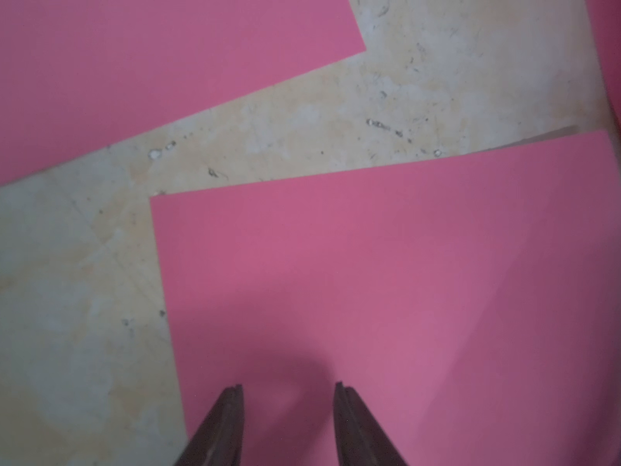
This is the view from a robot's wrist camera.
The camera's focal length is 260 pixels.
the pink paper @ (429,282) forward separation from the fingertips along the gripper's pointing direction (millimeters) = 26
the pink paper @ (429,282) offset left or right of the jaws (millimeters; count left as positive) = -62
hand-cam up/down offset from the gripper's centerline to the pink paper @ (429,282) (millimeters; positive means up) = +26
